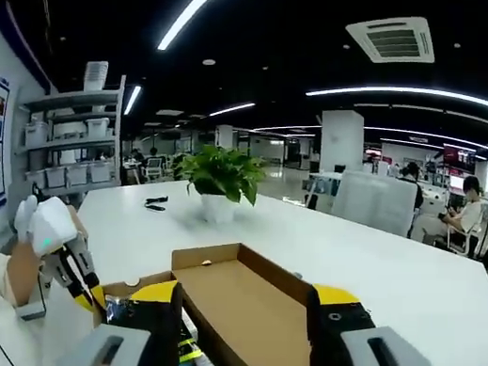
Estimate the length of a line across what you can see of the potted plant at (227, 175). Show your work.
True size ≈ 25.4 cm
Endpoints: (200, 193), (254, 158)
Size in pixels = √((254 − 200)² + (193 − 158)²) = 64 px
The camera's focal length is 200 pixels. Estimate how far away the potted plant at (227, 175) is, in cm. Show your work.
Depth = focal length × true size ÷ size in pixels = 200 × 25.4 ÷ 64 = 79.4 cm
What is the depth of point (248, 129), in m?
5.003
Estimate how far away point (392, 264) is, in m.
0.458
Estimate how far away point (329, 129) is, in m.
4.617
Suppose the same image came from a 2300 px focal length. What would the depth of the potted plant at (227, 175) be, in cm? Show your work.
Depth = focal length × true size ÷ size in pixels = 2300 × 25.4 ÷ 64 = 912.8 cm
